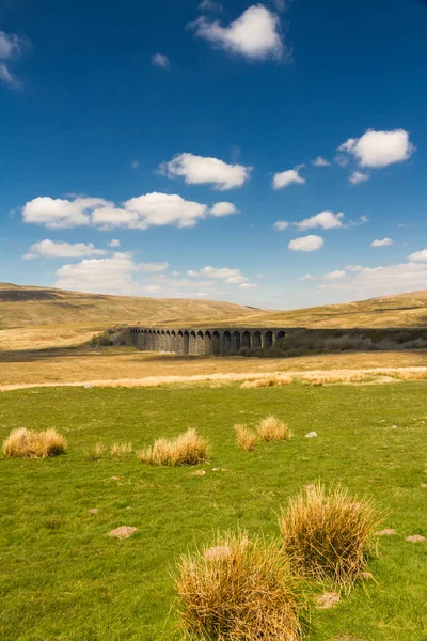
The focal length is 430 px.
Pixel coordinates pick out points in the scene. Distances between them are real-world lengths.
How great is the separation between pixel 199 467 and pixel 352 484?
454 centimetres

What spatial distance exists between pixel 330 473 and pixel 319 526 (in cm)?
536

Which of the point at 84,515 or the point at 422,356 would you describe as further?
the point at 422,356

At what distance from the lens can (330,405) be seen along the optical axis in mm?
23297

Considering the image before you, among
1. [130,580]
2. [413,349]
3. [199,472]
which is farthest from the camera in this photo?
[413,349]

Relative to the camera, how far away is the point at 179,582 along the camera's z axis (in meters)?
5.23

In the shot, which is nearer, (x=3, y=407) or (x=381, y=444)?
(x=381, y=444)

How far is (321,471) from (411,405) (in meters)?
12.4

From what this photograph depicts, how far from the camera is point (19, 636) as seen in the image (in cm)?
521

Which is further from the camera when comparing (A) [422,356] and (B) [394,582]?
(A) [422,356]

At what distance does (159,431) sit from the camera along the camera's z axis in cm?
1817

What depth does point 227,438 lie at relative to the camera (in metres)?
16.6

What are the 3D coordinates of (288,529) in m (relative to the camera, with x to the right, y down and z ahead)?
(1.11, 3.08, 6.39)

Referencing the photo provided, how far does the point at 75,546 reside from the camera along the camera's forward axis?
7.67m

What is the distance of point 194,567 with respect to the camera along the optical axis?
518 centimetres

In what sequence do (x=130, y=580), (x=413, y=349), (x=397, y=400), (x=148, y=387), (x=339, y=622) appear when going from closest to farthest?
(x=339, y=622)
(x=130, y=580)
(x=397, y=400)
(x=148, y=387)
(x=413, y=349)

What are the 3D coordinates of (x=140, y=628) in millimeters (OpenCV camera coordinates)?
(-888, 3742, 5262)

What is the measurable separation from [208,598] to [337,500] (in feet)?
8.20

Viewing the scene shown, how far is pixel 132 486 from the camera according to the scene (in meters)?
11.1

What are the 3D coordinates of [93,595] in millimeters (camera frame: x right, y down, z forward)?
(-1675, 3833, 6039)

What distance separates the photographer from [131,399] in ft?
91.7

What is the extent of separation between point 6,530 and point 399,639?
7.04 m

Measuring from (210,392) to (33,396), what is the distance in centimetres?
1191
